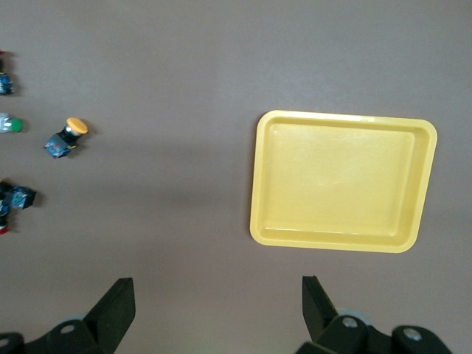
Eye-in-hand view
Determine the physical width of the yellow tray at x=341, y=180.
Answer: approximately 33.4 centimeters
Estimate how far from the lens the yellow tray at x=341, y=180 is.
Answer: approximately 57.1 centimeters
